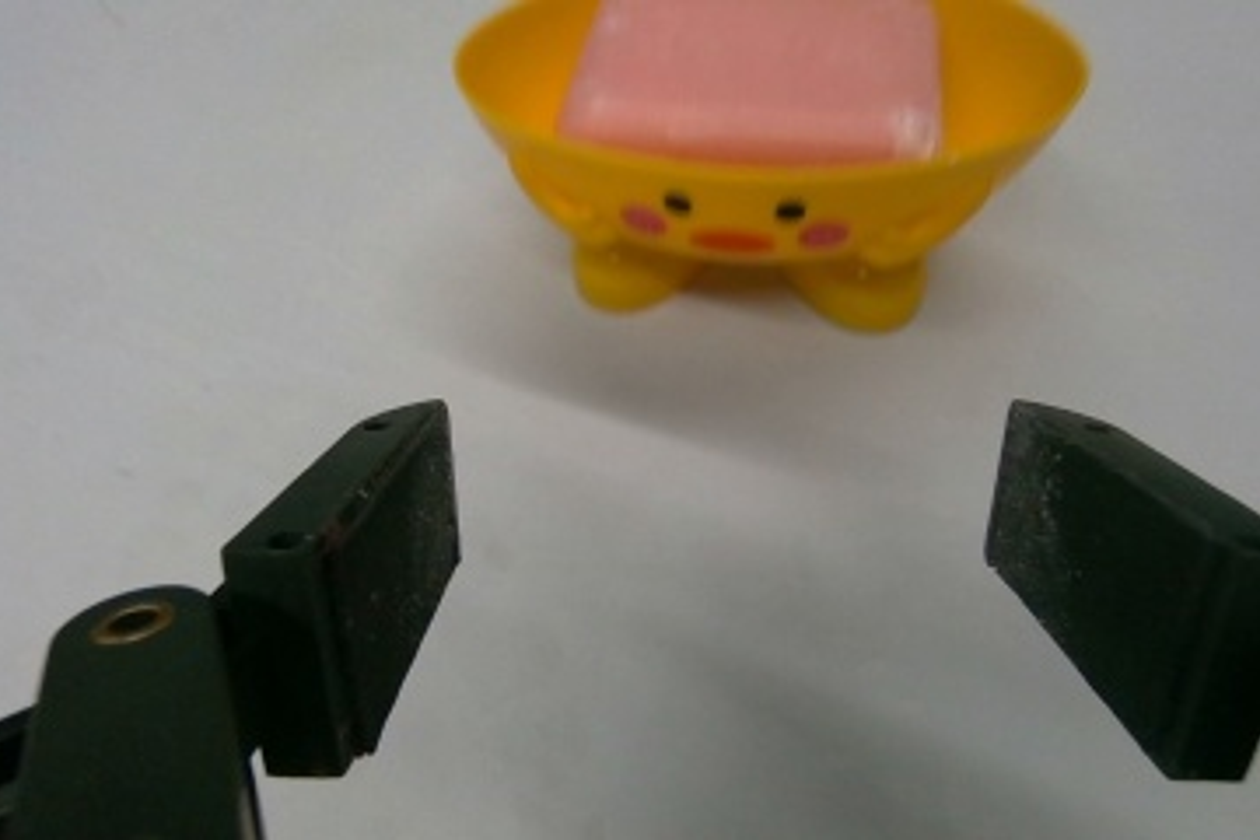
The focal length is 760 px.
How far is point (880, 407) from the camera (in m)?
0.174
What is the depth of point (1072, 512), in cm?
8.7
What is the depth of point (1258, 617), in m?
0.067
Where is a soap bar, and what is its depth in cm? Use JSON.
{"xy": [768, 82], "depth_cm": 15.1}
